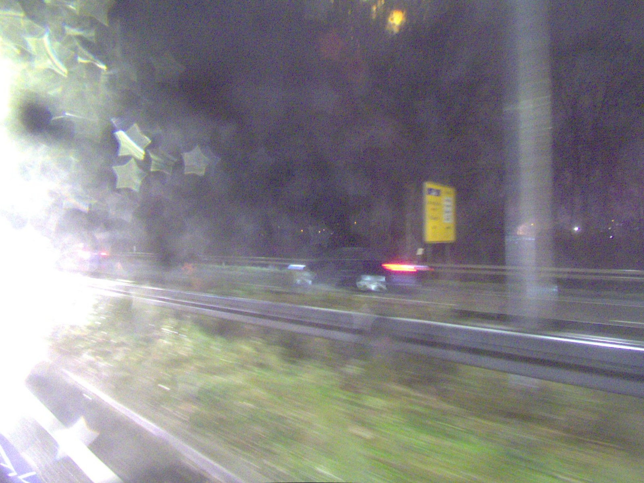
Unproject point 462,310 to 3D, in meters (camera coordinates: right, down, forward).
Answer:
(3.01, 1.43, 8.67)

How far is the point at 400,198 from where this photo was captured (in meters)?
23.4

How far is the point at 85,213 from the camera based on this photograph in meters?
59.4

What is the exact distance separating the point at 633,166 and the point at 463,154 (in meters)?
17.2

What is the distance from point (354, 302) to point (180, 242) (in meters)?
29.2

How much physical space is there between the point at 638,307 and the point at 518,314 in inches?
194

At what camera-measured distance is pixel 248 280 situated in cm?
537

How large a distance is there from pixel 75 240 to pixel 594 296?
6058cm

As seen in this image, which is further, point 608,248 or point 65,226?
point 65,226

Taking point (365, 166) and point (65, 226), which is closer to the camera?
point (365, 166)

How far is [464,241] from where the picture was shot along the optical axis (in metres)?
17.7

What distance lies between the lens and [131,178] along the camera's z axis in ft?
249

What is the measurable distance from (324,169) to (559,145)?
20.0 metres

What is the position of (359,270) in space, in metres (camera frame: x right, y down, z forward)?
(1.15, 0.87, 12.40)

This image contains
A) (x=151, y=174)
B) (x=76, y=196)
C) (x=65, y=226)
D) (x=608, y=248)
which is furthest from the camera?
(x=151, y=174)

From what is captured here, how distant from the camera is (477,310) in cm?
874

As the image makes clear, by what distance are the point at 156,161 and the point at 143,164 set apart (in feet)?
40.4

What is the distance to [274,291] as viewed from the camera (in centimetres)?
548

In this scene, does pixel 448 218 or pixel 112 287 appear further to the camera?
pixel 448 218

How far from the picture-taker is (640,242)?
13.6 m

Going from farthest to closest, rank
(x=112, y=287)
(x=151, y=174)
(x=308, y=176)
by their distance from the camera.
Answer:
(x=151, y=174) > (x=308, y=176) > (x=112, y=287)

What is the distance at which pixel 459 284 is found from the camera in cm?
1356

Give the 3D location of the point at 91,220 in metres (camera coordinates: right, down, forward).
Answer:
(-34.12, -3.00, 58.77)
